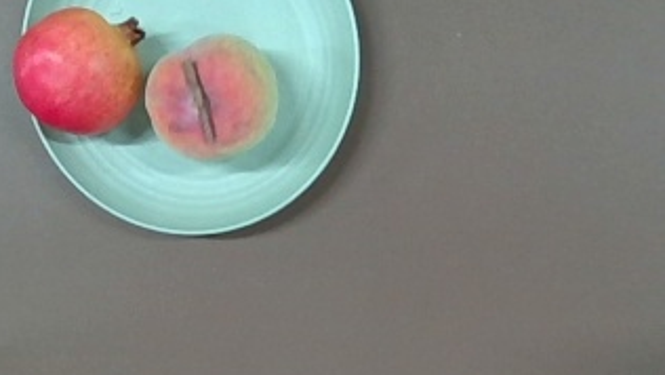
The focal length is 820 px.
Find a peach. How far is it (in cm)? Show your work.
Location: (211, 95)
Edges: (157, 127), (272, 70)
Apparent span = √((272 − 157)² + (127 − 70)²) = 128 px
Actual span ≈ 7.9 cm
Depth = focal length × actual span ÷ apparent span = 820 × 7.9 ÷ 128 = 50.6 cm
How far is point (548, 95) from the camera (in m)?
0.541
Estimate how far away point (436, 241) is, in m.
0.565
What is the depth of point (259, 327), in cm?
58.8
